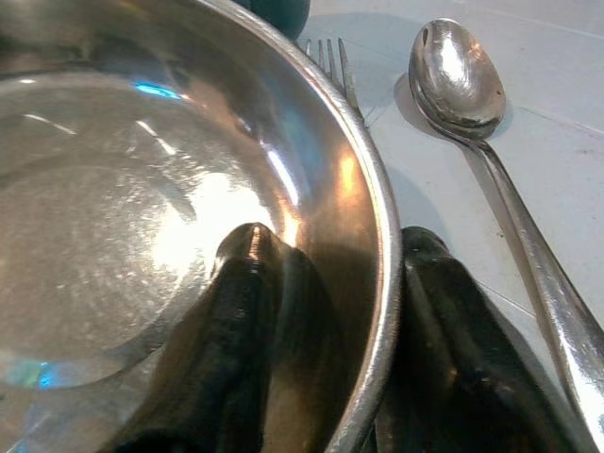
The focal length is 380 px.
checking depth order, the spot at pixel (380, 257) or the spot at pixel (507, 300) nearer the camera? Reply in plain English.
Closer: the spot at pixel (380, 257)
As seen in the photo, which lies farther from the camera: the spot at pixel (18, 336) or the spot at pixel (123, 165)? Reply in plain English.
It's the spot at pixel (123, 165).
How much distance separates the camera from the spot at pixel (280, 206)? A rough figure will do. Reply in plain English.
The camera is 12 centimeters from the spot at pixel (280, 206).
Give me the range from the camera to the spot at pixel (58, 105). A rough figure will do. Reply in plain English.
I'd say 12 centimeters.
